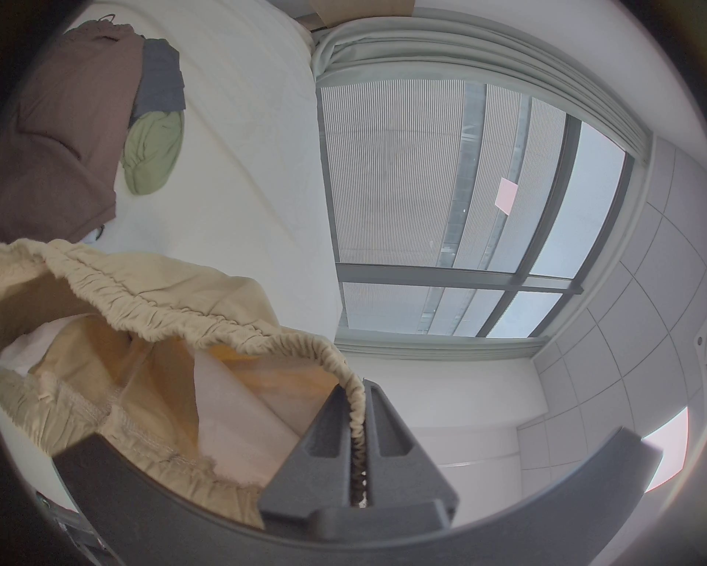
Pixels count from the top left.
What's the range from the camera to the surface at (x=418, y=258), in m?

1.47 metres.

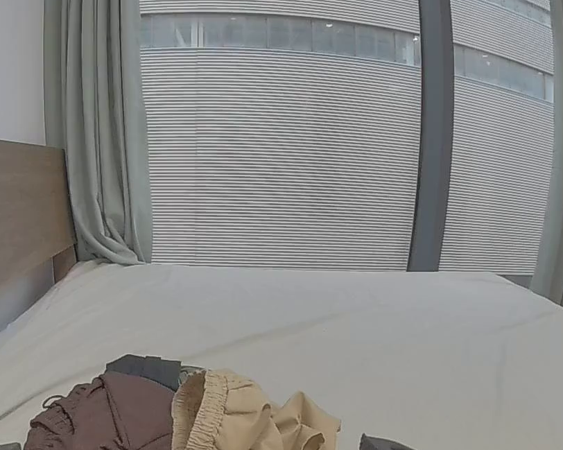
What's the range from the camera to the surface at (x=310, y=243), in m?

1.68 metres.

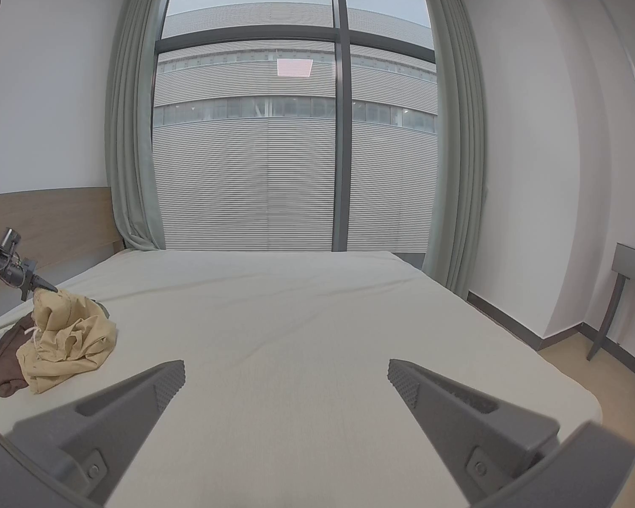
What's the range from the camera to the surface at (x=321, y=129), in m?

1.44 metres.

